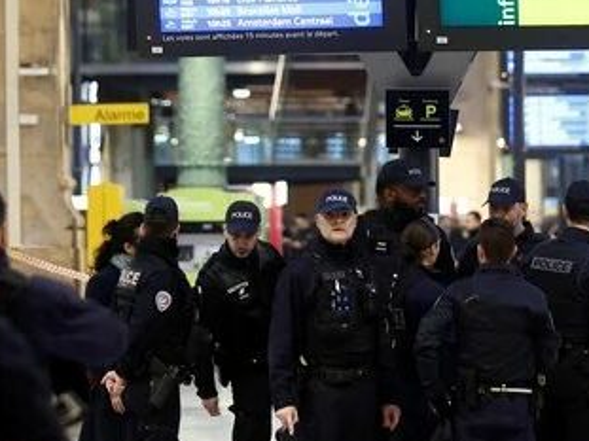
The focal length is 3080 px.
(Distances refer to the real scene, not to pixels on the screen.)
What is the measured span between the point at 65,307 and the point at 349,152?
58484 millimetres

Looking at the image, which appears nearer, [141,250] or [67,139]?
[141,250]

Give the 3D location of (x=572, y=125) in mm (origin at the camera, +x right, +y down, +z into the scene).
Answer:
(4354, -1481, 48071)

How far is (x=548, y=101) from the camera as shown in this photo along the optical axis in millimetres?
48408

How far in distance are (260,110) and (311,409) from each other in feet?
177

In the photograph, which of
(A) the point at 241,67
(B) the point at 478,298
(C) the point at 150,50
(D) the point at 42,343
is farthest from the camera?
(A) the point at 241,67

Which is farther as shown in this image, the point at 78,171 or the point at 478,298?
the point at 78,171

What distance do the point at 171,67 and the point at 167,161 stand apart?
315 centimetres

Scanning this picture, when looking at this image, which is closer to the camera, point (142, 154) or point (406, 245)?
point (406, 245)

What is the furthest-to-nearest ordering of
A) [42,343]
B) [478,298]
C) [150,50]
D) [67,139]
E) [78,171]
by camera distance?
[78,171] > [67,139] > [150,50] > [478,298] > [42,343]

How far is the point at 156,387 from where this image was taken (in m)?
13.1

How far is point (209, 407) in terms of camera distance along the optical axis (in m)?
13.2

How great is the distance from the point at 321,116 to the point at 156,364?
174ft

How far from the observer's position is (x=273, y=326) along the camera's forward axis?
1296cm

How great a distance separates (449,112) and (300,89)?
161 feet

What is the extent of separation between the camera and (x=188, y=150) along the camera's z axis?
60.6 m

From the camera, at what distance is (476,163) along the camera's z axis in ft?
168

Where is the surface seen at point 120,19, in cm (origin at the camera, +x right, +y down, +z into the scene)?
(-382, -440, 6737)

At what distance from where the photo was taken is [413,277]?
44.3 ft

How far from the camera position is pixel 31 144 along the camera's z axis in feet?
81.6

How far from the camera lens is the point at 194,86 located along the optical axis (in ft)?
199

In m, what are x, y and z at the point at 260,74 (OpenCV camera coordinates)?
(-0.74, -3.17, 66.83)

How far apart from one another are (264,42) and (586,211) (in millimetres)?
2792
